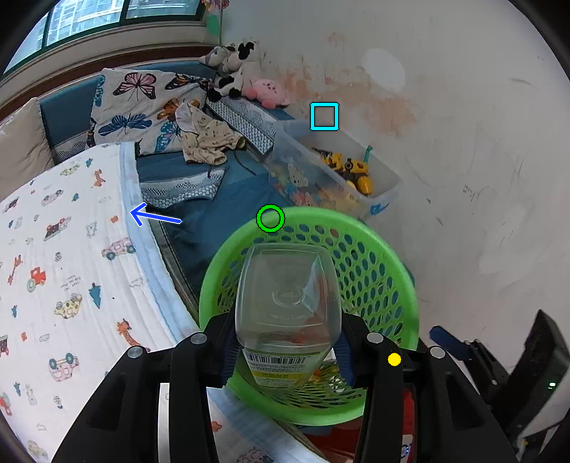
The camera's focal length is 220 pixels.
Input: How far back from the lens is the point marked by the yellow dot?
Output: Approximately 6.1 centimeters.
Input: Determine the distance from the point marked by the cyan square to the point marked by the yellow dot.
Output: Around 98.0 centimeters.
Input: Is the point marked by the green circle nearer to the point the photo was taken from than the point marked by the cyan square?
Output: yes
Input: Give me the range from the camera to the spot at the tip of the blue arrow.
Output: It's about 25.4 centimeters away.
